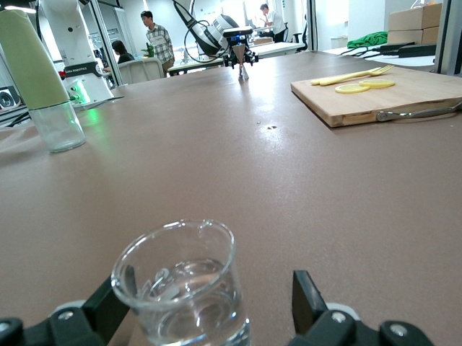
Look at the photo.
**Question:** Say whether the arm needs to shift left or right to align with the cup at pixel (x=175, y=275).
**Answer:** left

